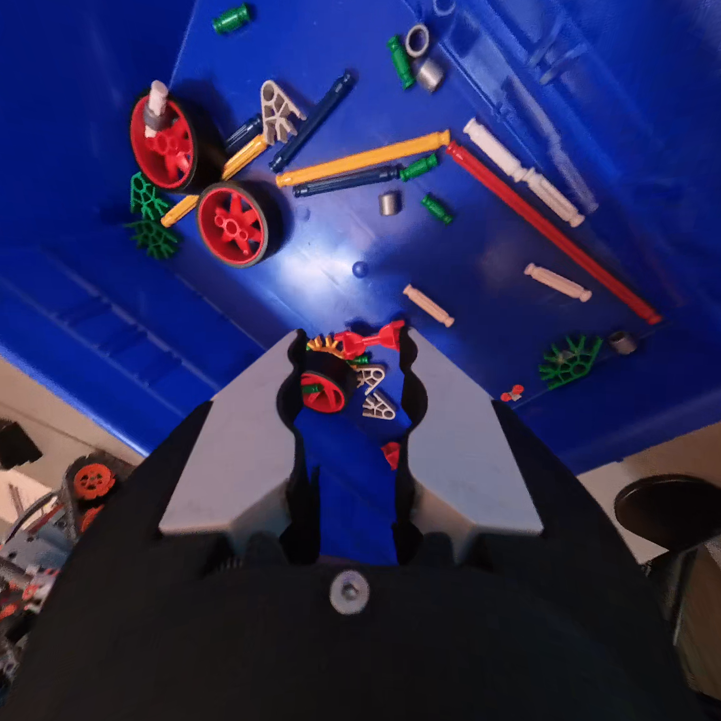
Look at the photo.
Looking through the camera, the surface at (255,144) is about 163 mm away.
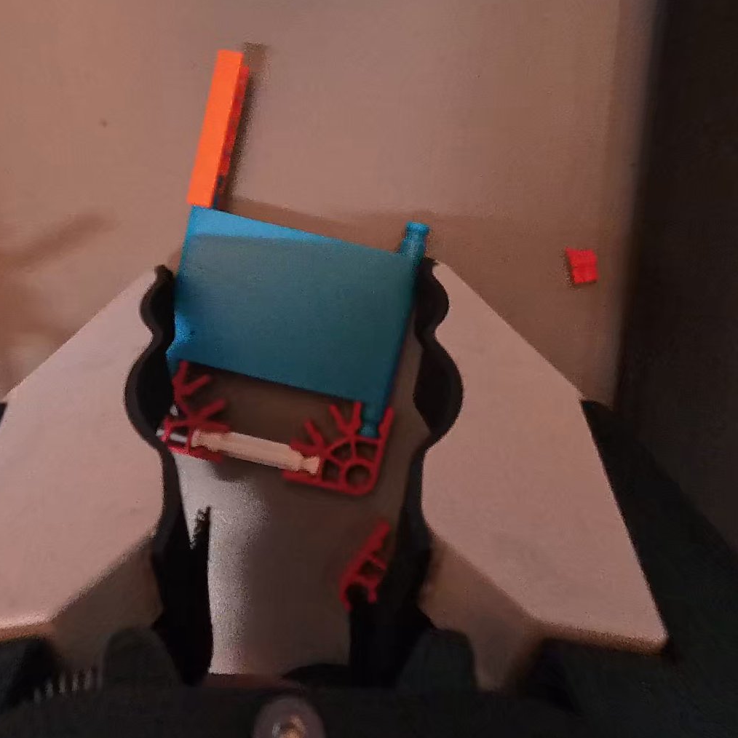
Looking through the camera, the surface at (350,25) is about 146 mm away.
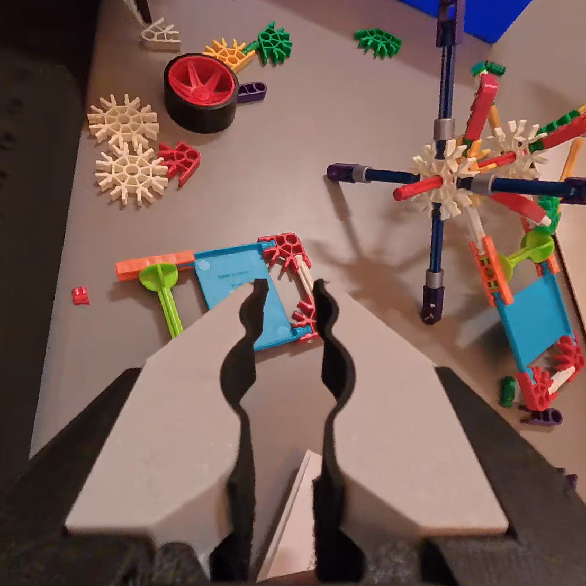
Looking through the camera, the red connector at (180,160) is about 248 mm away.
